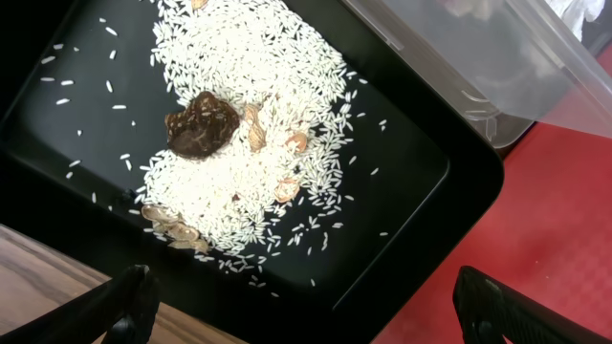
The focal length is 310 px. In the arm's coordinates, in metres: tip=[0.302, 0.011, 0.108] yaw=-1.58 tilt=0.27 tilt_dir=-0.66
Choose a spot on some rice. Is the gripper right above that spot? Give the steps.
Rice: pixel (246, 78)
Spot straight below the gripper: (276, 182)
Error right in the image ≈ -0.018 m
Error up in the image ≈ 0.065 m
Image right, in the arm's axes = (cos(yaw), sin(yaw)) = (cos(-1.58), sin(-1.58)) = (-0.009, -1.000)
Image up, in the arm's axes = (-sin(yaw), cos(yaw)) = (1.000, -0.009)
Move = error right × image right + error up × image up = -0.018 × (-0.009, -1.000) + 0.065 × (1.000, -0.009) = (0.065, 0.017) m
Goal = tip + move = (0.302, 0.011) + (0.065, 0.017) = (0.367, 0.028) m
Distance to move = √(0.065² + 0.017²) = 0.067 m
Lined up (within 0.02 m)? 0.067 ≥ 0.02, so no
